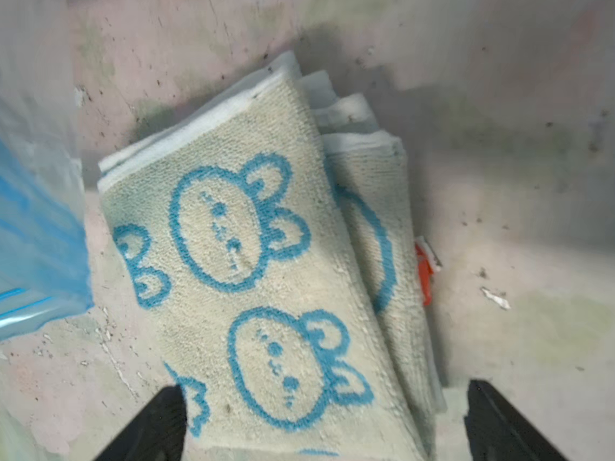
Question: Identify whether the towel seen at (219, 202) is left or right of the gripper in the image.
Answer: left

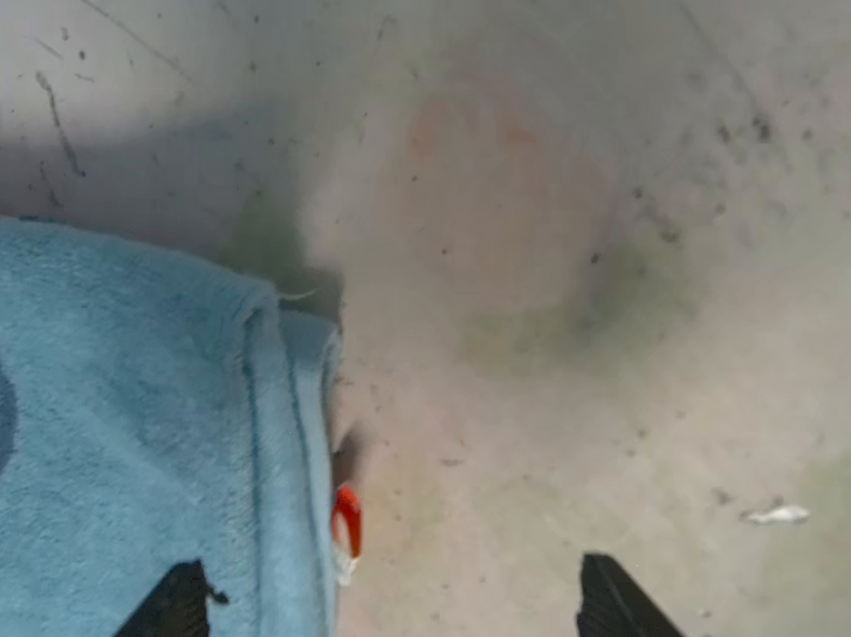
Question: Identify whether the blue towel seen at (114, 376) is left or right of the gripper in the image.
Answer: left

